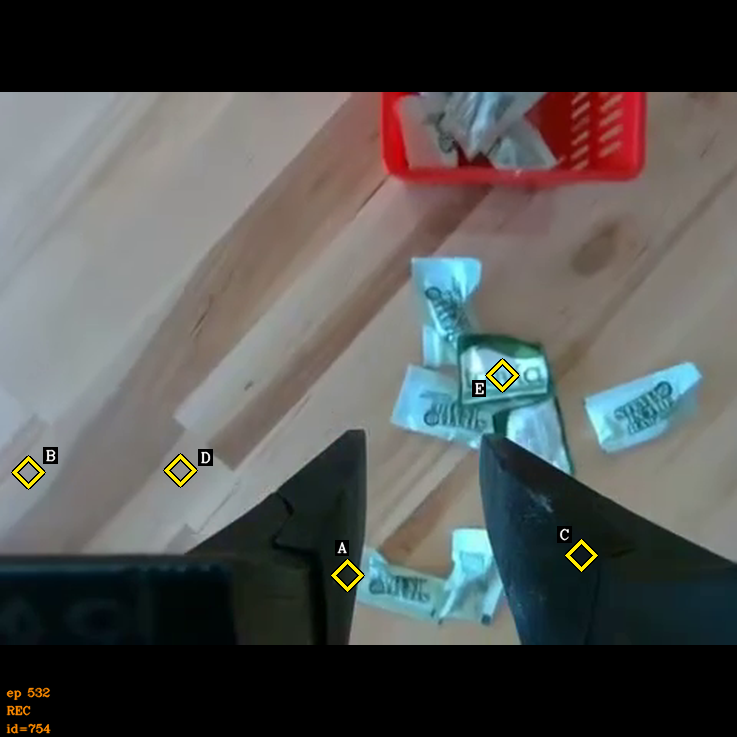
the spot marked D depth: 0.272m
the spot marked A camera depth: 0.081m
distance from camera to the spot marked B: 0.271m
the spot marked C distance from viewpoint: 0.064m
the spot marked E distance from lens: 0.265m
